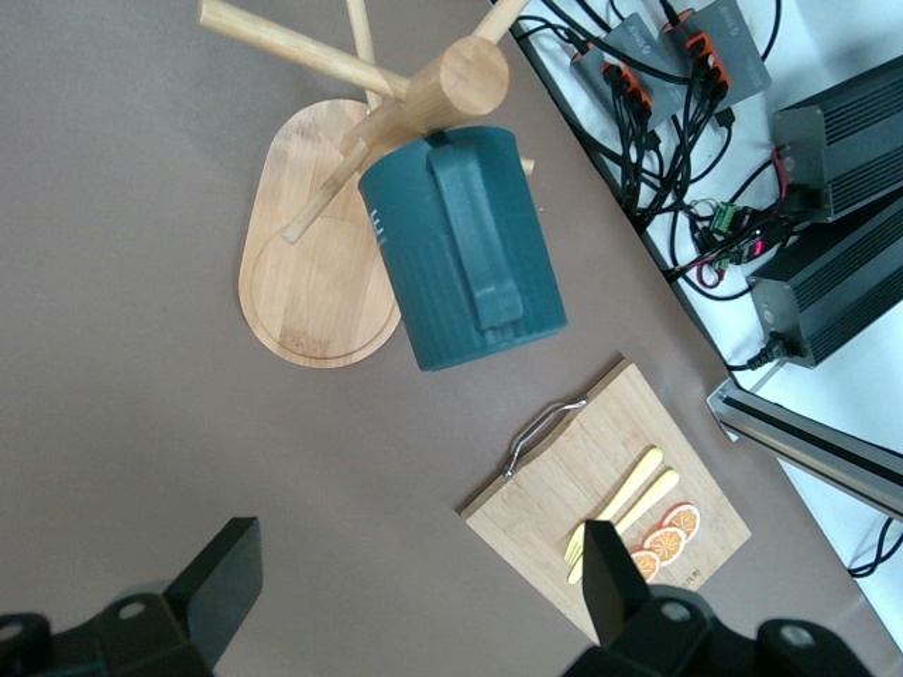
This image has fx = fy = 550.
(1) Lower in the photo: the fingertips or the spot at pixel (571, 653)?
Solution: the spot at pixel (571, 653)
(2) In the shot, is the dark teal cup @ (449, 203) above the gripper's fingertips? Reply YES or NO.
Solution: YES
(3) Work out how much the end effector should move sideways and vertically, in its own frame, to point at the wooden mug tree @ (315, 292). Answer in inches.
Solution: left by 4.2 in, then up by 3.1 in
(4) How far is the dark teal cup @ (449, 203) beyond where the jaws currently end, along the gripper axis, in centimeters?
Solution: ~5.9 cm
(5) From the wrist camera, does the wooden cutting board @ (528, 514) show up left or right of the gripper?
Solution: right
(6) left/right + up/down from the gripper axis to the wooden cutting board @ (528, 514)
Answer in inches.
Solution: right by 3.4 in, then down by 5.9 in
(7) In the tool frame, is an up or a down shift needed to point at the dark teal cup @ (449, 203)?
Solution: up
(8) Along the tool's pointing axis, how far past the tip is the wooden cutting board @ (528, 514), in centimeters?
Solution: ~39.6 cm
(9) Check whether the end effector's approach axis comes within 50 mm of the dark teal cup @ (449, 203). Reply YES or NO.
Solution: NO
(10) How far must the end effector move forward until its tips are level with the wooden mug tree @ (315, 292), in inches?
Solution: ~11.7 in
